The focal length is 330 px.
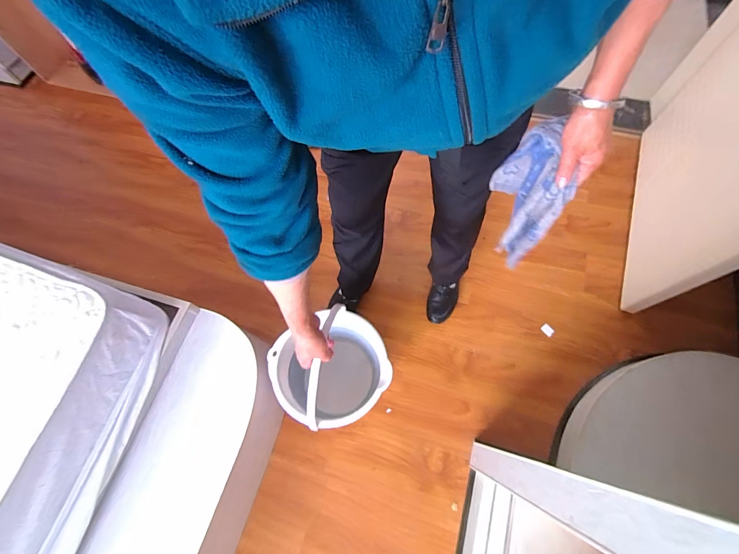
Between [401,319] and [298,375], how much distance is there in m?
0.38

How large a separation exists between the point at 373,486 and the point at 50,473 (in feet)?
2.31

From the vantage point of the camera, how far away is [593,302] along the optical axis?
1092 mm

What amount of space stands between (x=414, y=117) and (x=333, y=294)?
35.18 inches

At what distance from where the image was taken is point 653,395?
0.90 m

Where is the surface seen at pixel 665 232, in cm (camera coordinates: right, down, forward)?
(87.9, -13.3, 98.5)

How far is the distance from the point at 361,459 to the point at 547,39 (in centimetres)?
100.3

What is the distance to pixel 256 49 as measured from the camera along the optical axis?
167 millimetres

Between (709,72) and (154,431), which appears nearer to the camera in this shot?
(154,431)

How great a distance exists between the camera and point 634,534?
0.31 m

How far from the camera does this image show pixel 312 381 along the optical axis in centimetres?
62.9

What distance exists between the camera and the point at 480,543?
759 mm

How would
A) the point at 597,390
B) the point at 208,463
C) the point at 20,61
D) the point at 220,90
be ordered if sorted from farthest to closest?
1. the point at 20,61
2. the point at 597,390
3. the point at 208,463
4. the point at 220,90

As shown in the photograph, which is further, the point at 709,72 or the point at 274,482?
the point at 709,72

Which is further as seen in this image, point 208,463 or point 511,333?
point 511,333

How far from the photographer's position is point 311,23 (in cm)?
16.2

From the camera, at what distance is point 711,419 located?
876 millimetres

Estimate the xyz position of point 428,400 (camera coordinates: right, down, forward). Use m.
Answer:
(0.176, 0.367, 0.988)

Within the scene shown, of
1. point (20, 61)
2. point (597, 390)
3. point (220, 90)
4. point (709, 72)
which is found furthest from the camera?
point (20, 61)

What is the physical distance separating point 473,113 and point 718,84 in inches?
50.18

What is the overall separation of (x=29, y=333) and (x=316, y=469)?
0.81 m

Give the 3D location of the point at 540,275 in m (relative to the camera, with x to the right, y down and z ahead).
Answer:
(0.580, -0.005, 1.122)

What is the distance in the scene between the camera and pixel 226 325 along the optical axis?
0.86 m
